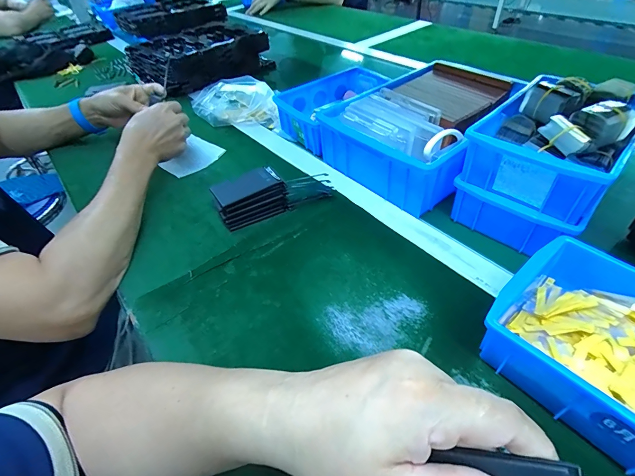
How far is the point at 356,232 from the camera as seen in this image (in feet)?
1.362

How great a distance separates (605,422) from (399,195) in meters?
0.292

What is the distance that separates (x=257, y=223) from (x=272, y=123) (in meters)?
0.300

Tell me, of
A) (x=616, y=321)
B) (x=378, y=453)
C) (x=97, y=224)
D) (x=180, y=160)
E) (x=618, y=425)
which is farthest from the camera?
(x=180, y=160)

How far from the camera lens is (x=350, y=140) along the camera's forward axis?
17.62 inches

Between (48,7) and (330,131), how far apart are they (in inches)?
82.78

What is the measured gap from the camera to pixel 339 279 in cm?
37.1

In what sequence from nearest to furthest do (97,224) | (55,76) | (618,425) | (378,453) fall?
(378,453), (618,425), (97,224), (55,76)

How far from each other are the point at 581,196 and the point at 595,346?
0.429ft

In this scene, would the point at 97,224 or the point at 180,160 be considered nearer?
the point at 97,224

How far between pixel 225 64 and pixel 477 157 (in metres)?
0.702

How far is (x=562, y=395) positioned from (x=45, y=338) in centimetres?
46.0

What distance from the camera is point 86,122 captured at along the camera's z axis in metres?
0.599

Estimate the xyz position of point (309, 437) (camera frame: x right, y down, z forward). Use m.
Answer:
(-0.003, 0.086, 0.144)

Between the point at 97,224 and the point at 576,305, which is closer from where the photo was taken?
the point at 576,305

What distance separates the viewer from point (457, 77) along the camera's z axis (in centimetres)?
60.6

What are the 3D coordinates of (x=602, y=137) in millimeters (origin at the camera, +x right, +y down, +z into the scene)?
(279, -98, 327)

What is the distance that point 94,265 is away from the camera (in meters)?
0.353

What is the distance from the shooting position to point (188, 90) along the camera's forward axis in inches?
30.91

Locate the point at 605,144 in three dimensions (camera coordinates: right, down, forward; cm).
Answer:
(28.7, -9.3, 33.3)

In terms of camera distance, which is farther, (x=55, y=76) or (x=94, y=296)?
(x=55, y=76)

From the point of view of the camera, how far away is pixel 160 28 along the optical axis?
0.965 m

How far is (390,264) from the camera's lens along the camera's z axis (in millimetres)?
380
